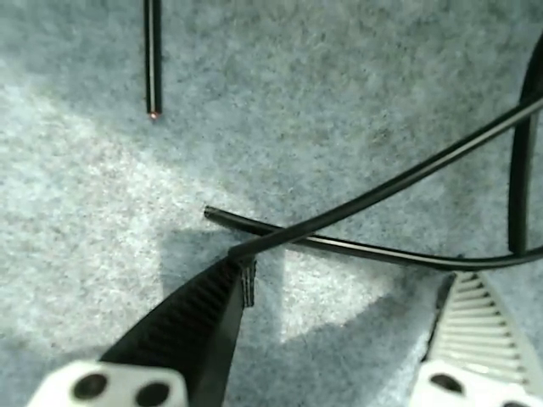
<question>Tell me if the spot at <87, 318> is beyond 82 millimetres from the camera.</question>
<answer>yes</answer>
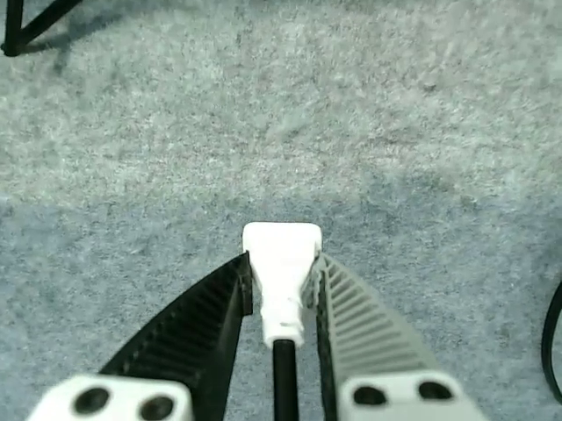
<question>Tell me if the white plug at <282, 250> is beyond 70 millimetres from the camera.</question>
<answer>yes</answer>
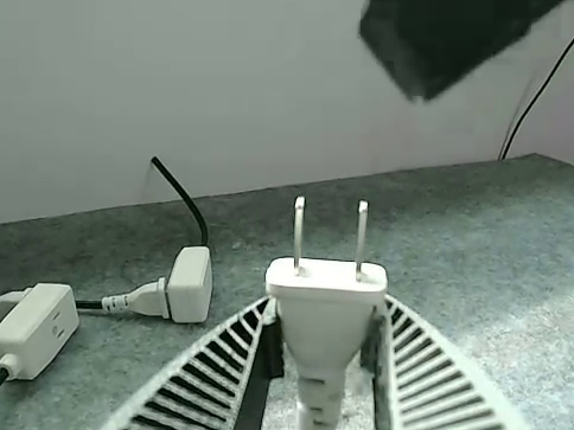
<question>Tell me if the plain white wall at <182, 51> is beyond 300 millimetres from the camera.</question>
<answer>yes</answer>
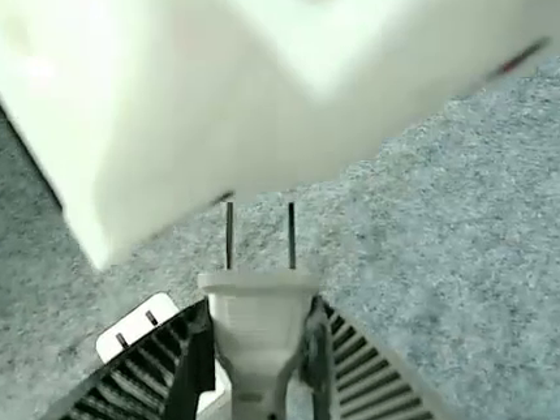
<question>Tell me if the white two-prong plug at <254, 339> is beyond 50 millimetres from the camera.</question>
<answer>yes</answer>
